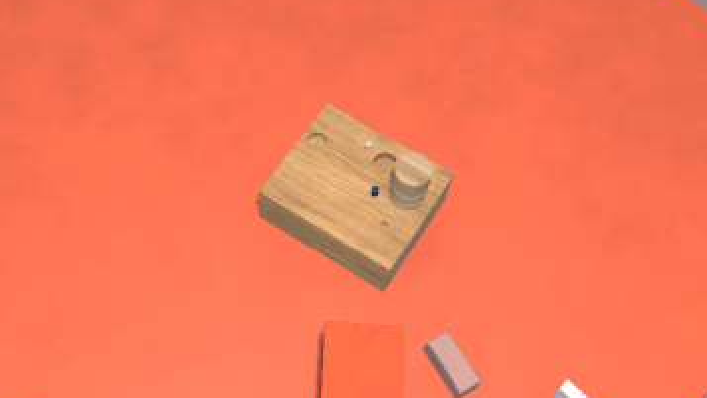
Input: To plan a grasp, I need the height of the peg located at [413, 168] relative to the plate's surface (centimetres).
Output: 5
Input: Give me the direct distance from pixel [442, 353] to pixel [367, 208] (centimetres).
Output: 15
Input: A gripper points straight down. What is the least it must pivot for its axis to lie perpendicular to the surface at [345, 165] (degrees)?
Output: 0
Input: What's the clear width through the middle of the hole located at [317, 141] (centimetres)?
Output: 2
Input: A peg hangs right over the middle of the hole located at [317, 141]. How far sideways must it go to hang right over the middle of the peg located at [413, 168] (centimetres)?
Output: 10
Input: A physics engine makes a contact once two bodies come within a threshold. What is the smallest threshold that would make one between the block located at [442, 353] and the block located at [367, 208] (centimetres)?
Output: 7
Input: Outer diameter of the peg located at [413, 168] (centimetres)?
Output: 3
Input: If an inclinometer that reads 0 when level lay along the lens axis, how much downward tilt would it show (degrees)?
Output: 63
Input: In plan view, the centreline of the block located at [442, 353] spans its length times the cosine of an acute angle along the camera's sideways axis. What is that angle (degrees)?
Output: 59
